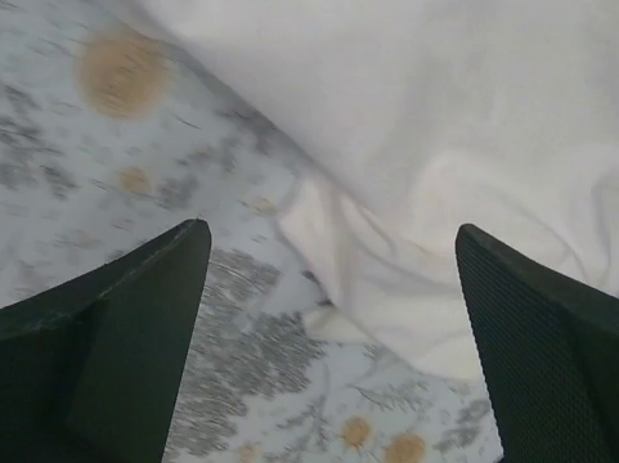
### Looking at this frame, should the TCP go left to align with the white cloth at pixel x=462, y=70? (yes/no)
no

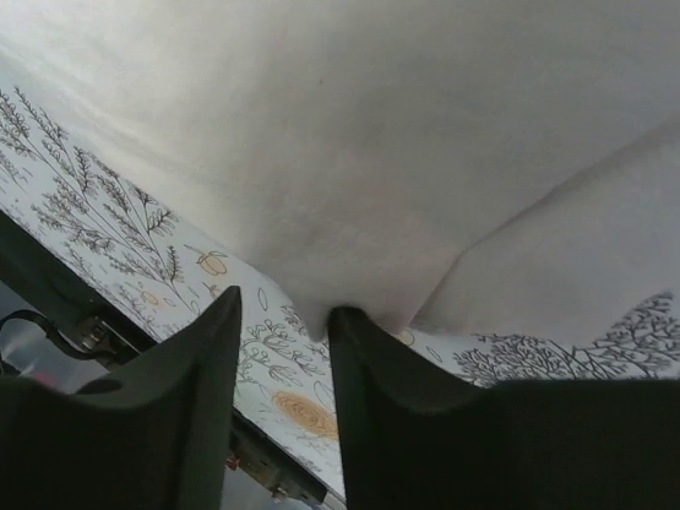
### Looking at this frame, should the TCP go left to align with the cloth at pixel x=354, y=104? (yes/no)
no

